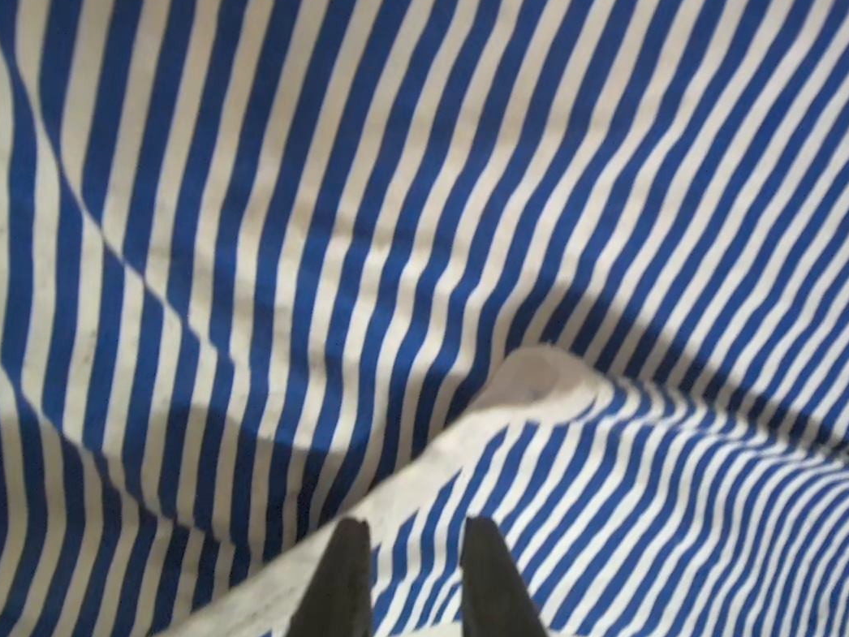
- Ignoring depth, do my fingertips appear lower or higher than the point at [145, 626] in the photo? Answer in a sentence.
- The fingertips are higher in the photo.
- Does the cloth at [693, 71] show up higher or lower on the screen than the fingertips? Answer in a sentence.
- The cloth at [693, 71] is higher in the picture.
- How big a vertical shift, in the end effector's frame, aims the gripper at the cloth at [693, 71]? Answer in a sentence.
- Go 6.4 cm up.
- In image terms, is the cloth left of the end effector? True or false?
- false
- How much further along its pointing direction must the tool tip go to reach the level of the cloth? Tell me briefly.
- 6.6 cm.
